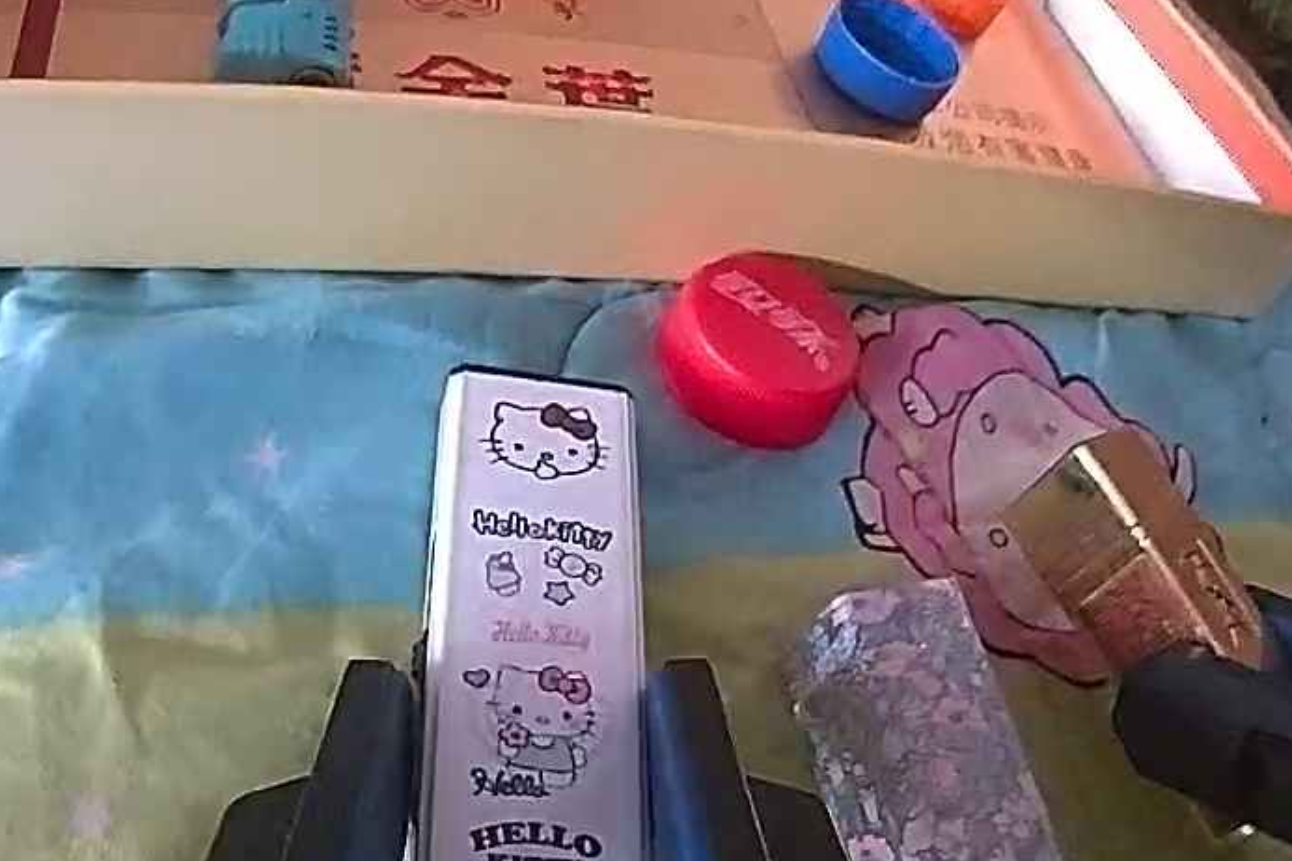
Prompt: Say someone nudges the blue cap near (884, 49) straight toward the middle of the picture. Would it slide left or right?
Response: left

Prompt: After exchanging the two side halves of this picture, would the left half contain the blue cap near (884, 49)?
Response: yes

Prompt: Which of the red cap near (759, 353) or the blue cap near (884, 49) could a straight wire from the camera reach using the shorter length?
Response: the red cap

